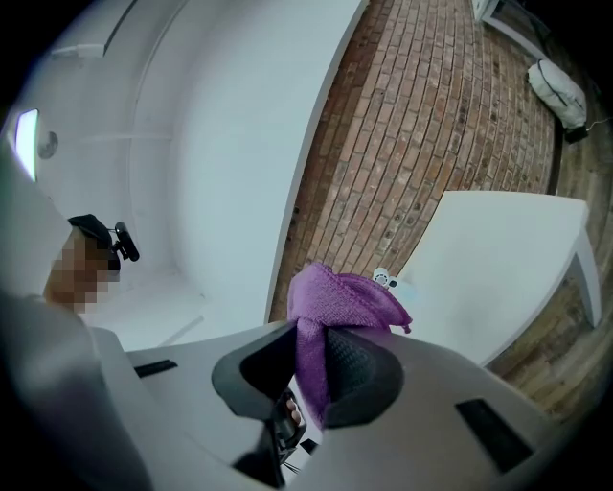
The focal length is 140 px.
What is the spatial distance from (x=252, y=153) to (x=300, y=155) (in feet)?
0.950

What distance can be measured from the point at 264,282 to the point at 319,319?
0.935 m

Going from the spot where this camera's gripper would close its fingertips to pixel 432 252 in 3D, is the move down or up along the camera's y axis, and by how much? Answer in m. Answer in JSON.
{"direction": "up", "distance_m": 0.033}

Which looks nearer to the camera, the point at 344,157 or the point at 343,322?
the point at 343,322

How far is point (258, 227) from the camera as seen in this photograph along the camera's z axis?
823mm

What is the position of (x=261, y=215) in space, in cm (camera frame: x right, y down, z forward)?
(-27.2, -18.4, 78.5)

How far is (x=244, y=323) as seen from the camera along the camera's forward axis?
130.7cm

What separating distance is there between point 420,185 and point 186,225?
193.2cm

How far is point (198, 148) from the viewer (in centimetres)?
84.2

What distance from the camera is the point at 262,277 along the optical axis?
947mm

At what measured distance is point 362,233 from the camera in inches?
28.96

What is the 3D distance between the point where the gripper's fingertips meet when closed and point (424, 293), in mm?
555

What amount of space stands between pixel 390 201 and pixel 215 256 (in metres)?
1.339

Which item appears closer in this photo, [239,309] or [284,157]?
[284,157]

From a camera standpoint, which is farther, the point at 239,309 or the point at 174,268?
the point at 174,268

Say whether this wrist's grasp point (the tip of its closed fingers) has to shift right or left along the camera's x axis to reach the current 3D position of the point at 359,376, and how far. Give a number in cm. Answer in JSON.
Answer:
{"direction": "right", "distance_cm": 3.4}

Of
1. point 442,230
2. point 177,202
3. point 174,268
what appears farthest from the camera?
point 174,268

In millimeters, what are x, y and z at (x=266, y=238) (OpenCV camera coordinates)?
(-246, -55, 822)

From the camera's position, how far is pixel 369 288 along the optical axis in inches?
3.92

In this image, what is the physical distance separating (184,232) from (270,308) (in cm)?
126.0

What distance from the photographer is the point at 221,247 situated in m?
1.054

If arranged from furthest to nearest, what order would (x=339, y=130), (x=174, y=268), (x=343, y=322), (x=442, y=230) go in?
(x=174, y=268) > (x=339, y=130) > (x=442, y=230) > (x=343, y=322)

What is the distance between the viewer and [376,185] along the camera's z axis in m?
0.633

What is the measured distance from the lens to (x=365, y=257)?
2.522ft

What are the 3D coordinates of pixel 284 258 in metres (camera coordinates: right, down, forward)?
(-0.170, 0.075, 1.009)

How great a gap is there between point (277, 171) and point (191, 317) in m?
1.774

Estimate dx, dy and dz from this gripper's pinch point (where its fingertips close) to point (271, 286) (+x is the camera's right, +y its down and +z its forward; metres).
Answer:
(-0.258, 0.219, 0.880)
